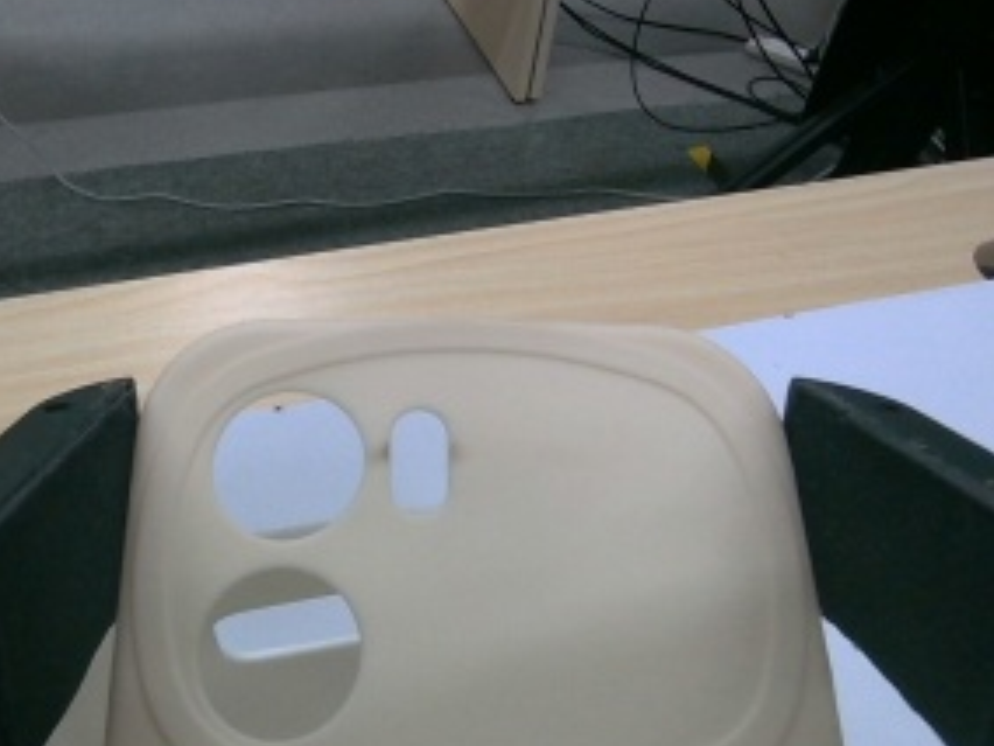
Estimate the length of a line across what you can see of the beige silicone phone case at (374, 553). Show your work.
Actual size ≈ 7.9 cm
Endpoints: (127, 553), (803, 553)
Size in pixels = 803 − 127 = 676 px
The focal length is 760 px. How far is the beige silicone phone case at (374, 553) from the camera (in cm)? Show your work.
Depth = focal length × actual size ÷ size in pixels = 760 × 7.9 ÷ 676 = 8.9 cm
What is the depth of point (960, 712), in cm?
6.9
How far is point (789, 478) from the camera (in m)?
0.091
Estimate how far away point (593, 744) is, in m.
0.085
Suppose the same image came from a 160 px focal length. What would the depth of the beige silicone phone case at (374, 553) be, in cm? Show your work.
Depth = focal length × actual size ÷ size in pixels = 160 × 7.9 ÷ 676 = 1.9 cm
